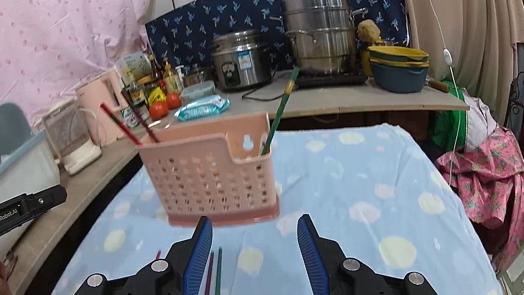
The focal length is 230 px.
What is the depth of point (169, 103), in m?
0.94
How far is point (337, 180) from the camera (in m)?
0.38
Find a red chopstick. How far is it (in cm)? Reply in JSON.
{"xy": [124, 128], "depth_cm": 27.4}
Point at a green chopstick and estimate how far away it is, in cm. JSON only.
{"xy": [278, 111], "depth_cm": 30.4}
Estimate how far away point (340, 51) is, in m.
0.70
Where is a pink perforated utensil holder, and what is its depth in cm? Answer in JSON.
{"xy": [205, 166], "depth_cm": 28.9}
